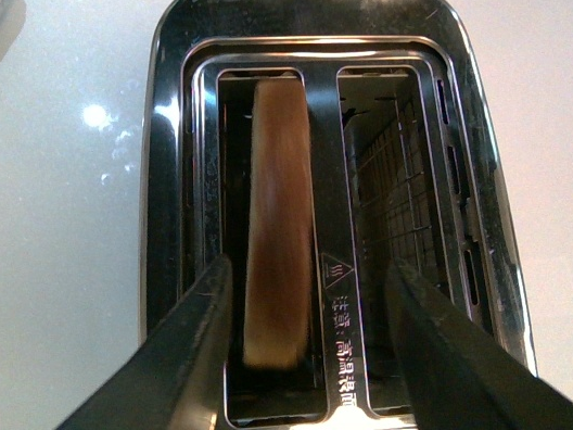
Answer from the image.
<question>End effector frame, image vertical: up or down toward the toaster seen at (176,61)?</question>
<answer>Up.</answer>
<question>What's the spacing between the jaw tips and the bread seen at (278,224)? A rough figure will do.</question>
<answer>6 centimeters.</answer>
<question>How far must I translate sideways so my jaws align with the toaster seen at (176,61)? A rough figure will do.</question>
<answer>5 centimeters left.</answer>
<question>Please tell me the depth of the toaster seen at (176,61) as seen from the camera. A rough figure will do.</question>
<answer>19 centimeters.</answer>
